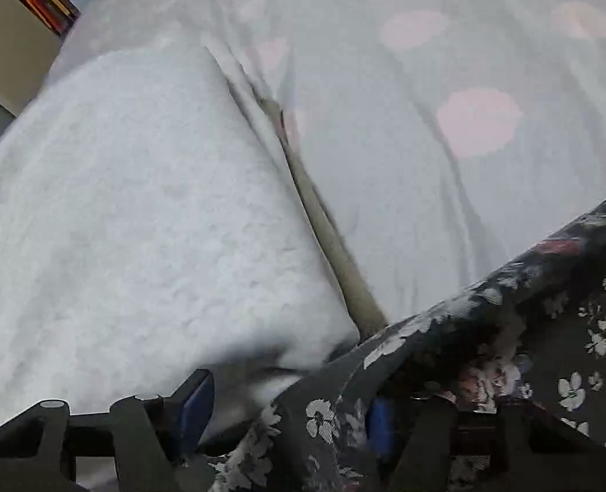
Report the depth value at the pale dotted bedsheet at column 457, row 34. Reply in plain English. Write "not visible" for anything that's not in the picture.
Looks like 372 mm.
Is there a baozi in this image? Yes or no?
no
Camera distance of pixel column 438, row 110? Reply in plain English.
The camera is 335 mm from pixel column 438, row 110.
